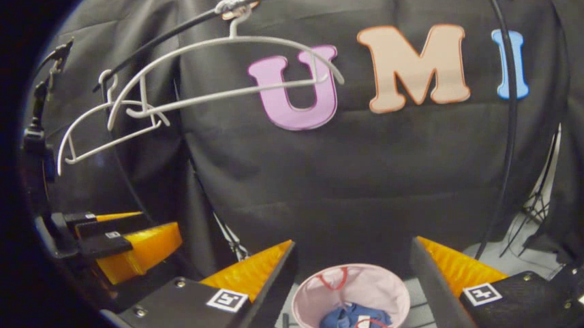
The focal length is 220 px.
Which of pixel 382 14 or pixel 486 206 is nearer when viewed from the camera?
pixel 382 14

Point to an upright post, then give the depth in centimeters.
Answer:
(511, 130), 24.6 centimeters

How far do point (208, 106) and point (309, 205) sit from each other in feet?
1.807

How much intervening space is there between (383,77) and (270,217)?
686 mm

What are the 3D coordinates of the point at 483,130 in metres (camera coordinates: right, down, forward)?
(0.642, -0.127, 0.522)

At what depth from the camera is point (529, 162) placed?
19.23 inches

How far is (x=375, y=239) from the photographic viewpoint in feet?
2.522

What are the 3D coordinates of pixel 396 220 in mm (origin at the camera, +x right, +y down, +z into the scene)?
(378, 247, 723)

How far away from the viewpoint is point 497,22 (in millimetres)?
323

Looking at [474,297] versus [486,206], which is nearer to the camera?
[474,297]

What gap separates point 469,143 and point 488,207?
0.374 metres

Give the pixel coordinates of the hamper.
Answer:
(382, 292)

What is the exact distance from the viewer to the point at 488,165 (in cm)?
55.6

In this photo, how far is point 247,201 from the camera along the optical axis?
82.3 centimetres

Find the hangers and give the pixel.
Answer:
(100, 130)

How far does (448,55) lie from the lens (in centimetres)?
45.6

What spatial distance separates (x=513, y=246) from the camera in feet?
2.352

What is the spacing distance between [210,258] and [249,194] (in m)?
0.383

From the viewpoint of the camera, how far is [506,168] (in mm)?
279
